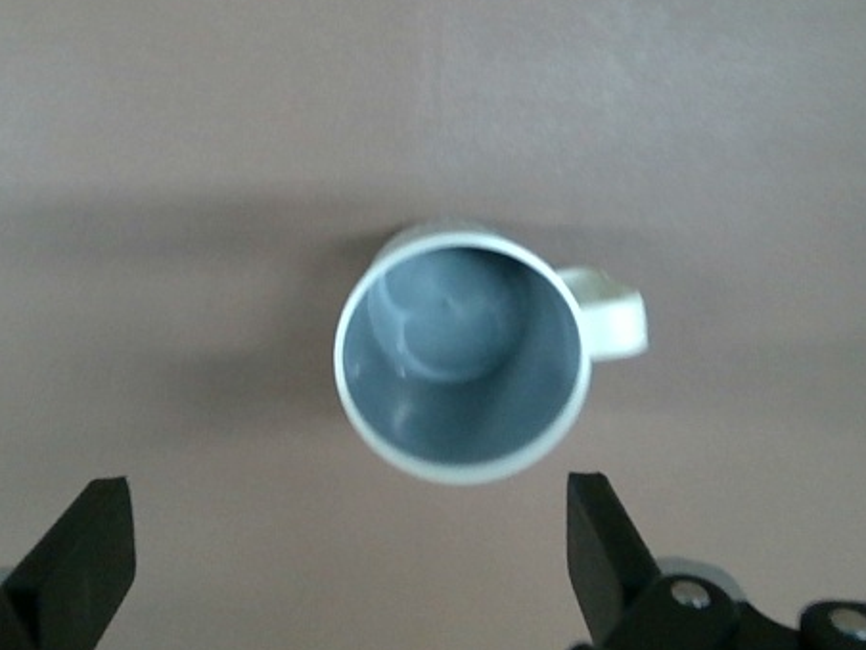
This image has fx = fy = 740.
Operator: Is the cup on the gripper's right or left side? Answer in a sentence.
Robot: Pretty sure it's right.
Operator: how far in front of the tool tip is the cup, along the approach
Tell me briefly.
Robot: 16.3 cm from the fingertips.
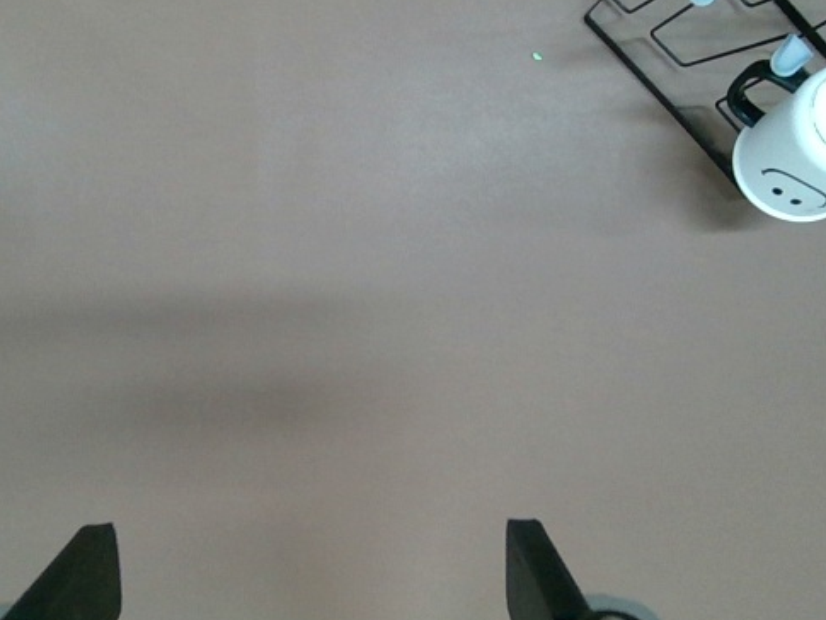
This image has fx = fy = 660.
Operator: Is the cup at (x=808, y=155) on the gripper's right or left side? Answer in a sentence.
Robot: Pretty sure it's right.
Operator: how far in front of the tool tip is the cup at (x=808, y=155), along the approach
Tell me briefly.
Robot: 28.9 cm from the fingertips.
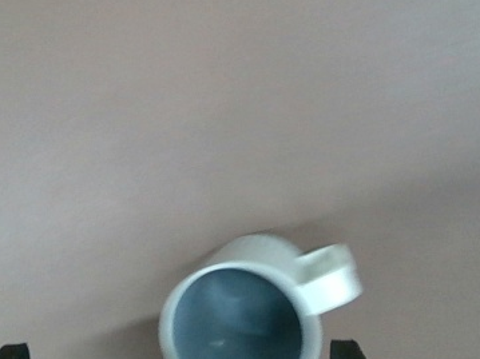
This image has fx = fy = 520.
Operator: Is the cup on the gripper's right or left side? Answer in a sentence.
Robot: Pretty sure it's right.
Operator: how far in front of the tool tip is the cup, along the approach
Tell me briefly.
Robot: 16.2 cm from the fingertips.
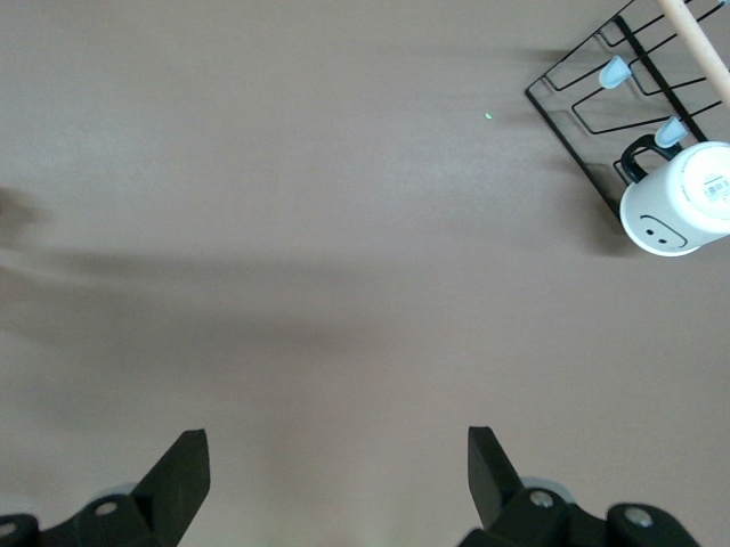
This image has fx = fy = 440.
Operator: Is the cup on the gripper's right or left side? Answer in a sentence.
Robot: Pretty sure it's right.
Operator: how far in front of the tool tip is the cup, along the approach
Tell me briefly.
Robot: 24.0 cm from the fingertips.
